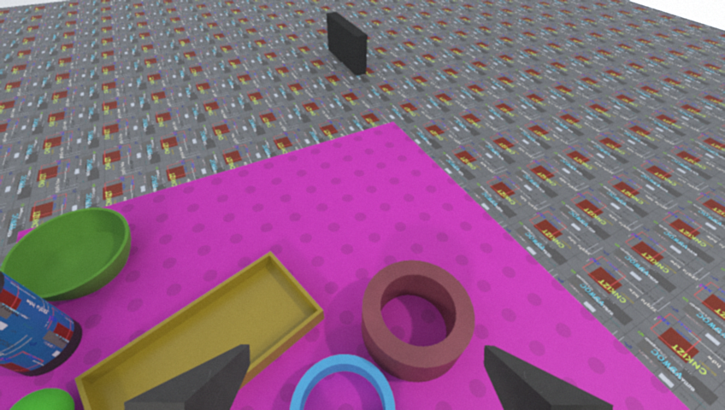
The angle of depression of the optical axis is 48 deg.
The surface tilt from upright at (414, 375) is 0 deg.
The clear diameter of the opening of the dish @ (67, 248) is 0.119 metres.
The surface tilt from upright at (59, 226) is 19 deg.
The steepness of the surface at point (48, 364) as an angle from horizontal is 90 deg.
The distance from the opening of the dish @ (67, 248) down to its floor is 0.031 metres.
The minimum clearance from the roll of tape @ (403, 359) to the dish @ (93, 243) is 0.286 metres.
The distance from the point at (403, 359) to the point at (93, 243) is 0.415 metres.
